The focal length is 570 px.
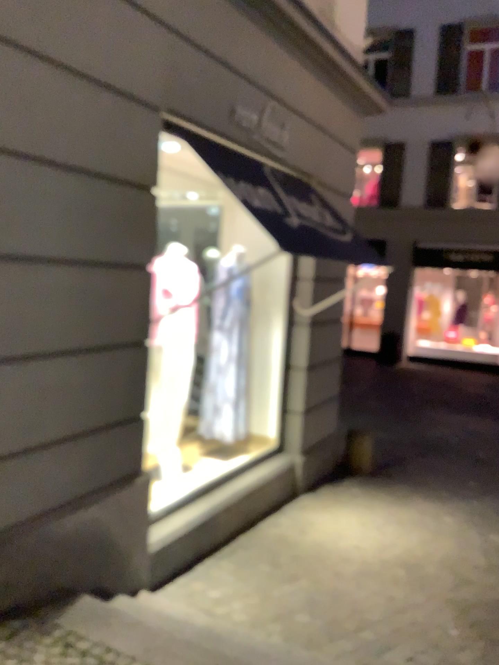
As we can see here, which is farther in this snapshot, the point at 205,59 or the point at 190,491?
the point at 190,491

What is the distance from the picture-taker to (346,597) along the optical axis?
341cm

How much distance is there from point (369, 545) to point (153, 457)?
5.68ft

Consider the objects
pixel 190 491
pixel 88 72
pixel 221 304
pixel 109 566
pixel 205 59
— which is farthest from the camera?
pixel 221 304

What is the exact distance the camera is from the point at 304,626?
3.06 meters

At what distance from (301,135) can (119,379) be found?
8.89ft

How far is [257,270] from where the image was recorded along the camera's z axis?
4.88m

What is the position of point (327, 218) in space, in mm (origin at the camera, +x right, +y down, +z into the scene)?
(615, -833, 4398)

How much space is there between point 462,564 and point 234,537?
1.64 metres

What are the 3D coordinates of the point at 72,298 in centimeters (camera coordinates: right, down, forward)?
(-79, -12, 255)

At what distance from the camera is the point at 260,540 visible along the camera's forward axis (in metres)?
4.11

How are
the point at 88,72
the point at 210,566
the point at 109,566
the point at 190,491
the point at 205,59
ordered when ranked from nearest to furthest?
the point at 88,72 < the point at 109,566 < the point at 205,59 < the point at 210,566 < the point at 190,491

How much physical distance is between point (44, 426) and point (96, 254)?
2.67 ft

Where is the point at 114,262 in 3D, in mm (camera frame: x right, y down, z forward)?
(-661, -310, 2783)

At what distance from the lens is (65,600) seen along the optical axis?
254 cm

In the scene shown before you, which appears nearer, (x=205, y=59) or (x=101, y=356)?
(x=101, y=356)

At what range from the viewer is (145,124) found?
9.41ft

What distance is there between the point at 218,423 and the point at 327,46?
10.3 ft

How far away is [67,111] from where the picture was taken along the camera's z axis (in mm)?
2404

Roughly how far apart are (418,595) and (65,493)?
2.30m

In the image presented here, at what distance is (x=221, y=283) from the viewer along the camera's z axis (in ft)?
15.3

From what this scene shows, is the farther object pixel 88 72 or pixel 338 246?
pixel 338 246

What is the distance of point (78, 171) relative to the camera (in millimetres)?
2494
